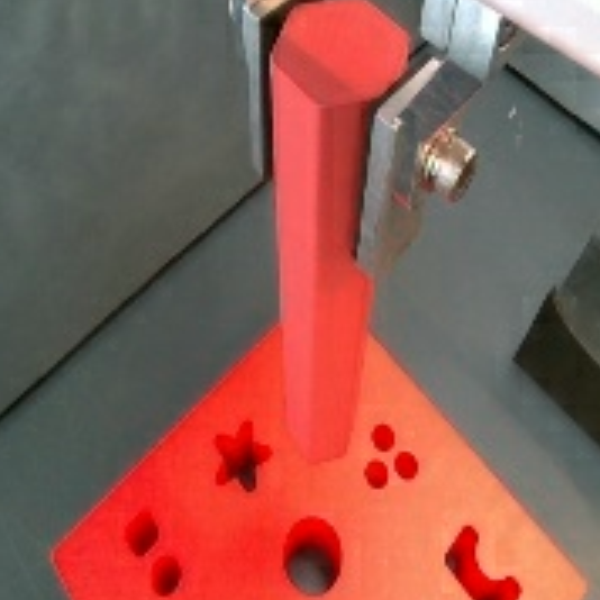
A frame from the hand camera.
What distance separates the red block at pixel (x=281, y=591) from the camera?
12.2 in.
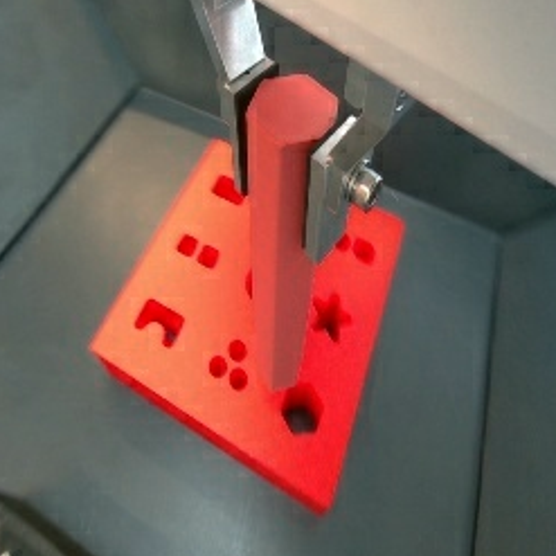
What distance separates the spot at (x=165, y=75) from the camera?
20.0 in.
